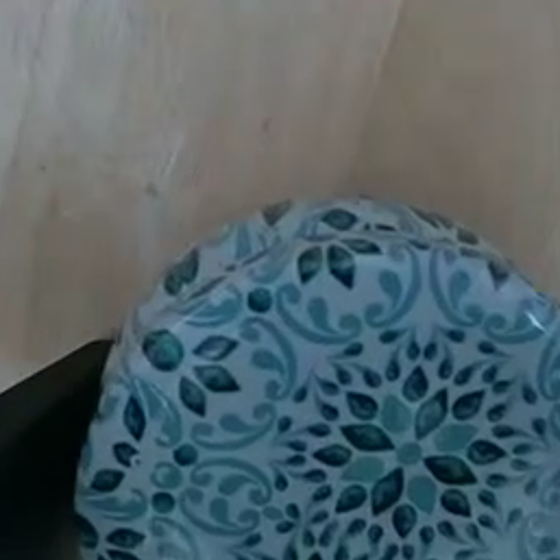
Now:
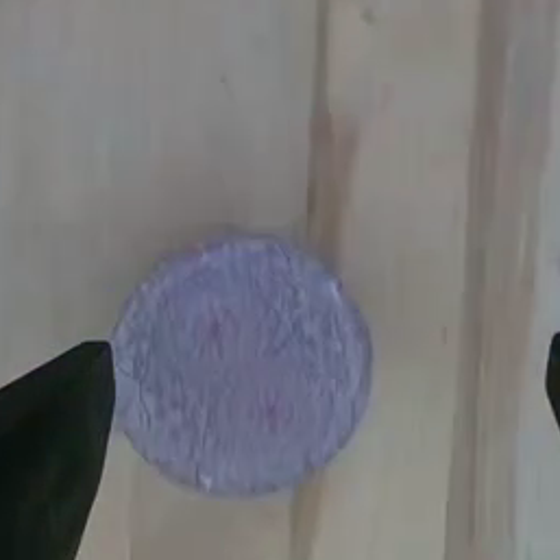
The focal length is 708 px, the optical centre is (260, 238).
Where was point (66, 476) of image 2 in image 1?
on the gripper
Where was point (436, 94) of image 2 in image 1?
out of view
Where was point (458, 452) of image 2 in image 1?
out of view
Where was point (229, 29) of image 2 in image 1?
out of view
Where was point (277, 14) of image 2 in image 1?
out of view
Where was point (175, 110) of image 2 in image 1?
out of view
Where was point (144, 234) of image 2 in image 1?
out of view
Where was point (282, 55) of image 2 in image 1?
out of view
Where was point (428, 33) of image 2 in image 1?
out of view
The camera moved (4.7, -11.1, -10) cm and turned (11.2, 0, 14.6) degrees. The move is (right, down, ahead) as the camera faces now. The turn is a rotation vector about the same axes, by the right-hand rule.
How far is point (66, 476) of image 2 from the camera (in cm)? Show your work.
Same point in image 1: it moves with the camera, so can't triangulate
Estimated depth ≈ 8.8 cm
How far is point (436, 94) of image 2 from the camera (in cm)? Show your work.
Same point in image 1: out of view, so can't triangulate
Estimated depth ≈ 20.2 cm
